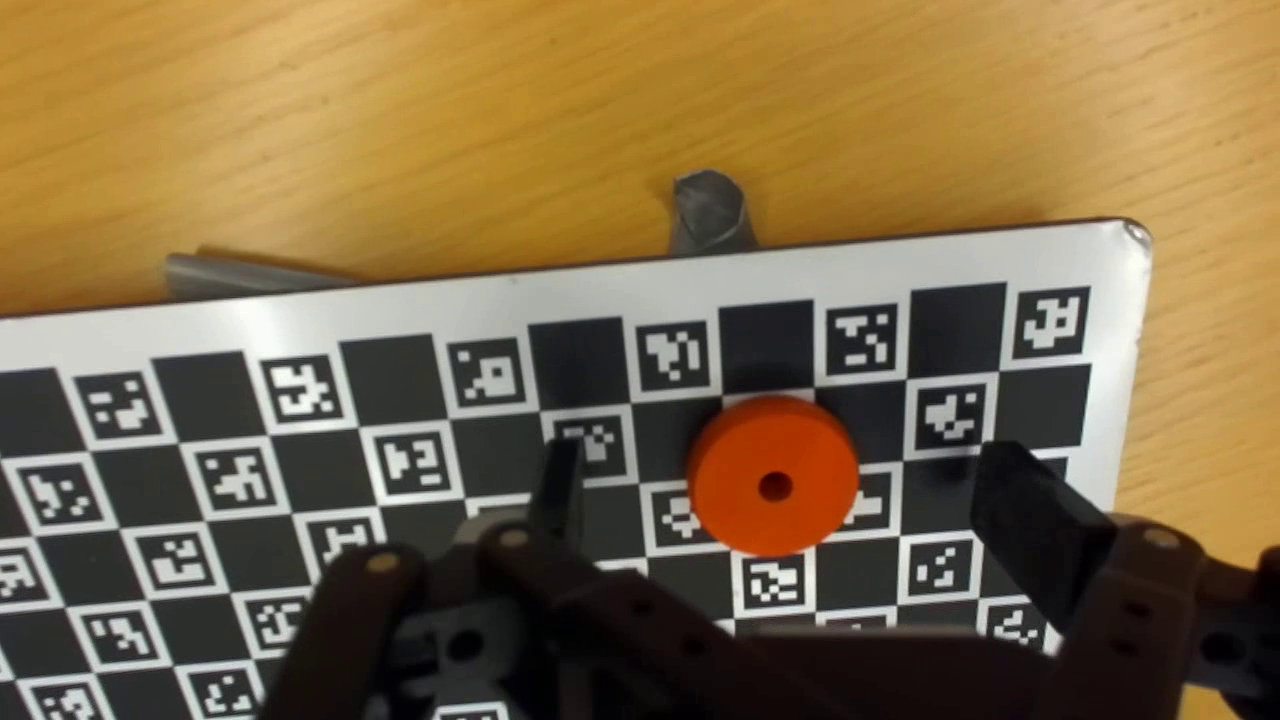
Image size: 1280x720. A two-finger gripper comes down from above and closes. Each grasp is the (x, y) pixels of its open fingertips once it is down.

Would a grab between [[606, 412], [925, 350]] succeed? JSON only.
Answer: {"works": false, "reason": "slips"}

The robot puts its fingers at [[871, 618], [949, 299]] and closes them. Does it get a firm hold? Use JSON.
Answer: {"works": false, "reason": "misses"}

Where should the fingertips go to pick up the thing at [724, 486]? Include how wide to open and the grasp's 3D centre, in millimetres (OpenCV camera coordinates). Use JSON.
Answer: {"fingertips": [[643, 508], [896, 422]], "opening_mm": 59, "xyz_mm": [28, 23, 163]}

